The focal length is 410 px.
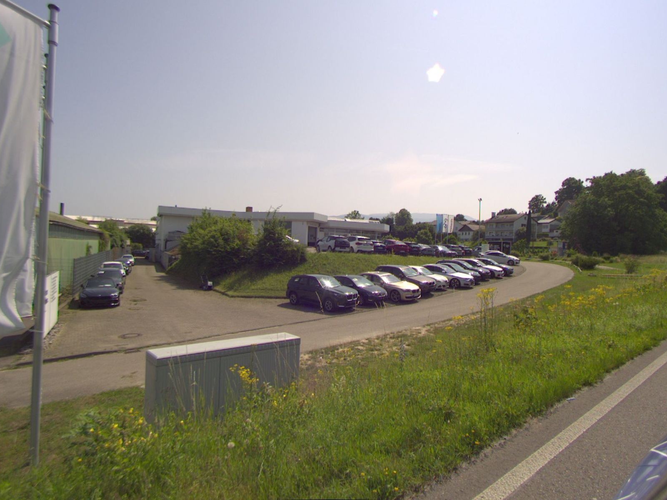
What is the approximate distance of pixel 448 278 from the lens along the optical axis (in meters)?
28.9

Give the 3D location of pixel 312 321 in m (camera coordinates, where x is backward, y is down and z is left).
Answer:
(-18.68, 3.10, 0.97)

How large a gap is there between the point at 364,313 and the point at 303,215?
44300mm

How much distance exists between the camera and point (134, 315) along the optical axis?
1898 cm

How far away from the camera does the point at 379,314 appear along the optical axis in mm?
20223

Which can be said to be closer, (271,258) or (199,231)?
(271,258)

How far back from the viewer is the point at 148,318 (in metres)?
18.4

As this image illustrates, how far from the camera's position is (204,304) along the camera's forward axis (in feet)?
73.9

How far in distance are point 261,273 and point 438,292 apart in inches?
475

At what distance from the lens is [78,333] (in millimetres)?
15295

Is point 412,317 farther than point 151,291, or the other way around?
point 151,291

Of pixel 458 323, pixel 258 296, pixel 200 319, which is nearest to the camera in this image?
pixel 458 323

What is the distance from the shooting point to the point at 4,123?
174 inches

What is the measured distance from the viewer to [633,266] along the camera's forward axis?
37.9 metres

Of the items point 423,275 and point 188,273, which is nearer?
point 423,275

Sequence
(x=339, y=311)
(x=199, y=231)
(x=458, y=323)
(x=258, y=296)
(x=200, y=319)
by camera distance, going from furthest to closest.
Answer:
1. (x=199, y=231)
2. (x=258, y=296)
3. (x=339, y=311)
4. (x=200, y=319)
5. (x=458, y=323)

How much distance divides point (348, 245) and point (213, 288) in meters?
10.8

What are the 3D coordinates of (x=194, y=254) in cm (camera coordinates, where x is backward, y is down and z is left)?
(-3496, 38, 1174)

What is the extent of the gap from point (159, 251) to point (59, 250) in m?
44.5

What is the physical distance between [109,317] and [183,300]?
5.74 meters

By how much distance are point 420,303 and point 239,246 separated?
14.8 metres

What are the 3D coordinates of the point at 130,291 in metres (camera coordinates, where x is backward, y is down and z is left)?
(-27.31, 2.65, 13.44)

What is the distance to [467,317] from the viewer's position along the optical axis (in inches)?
741
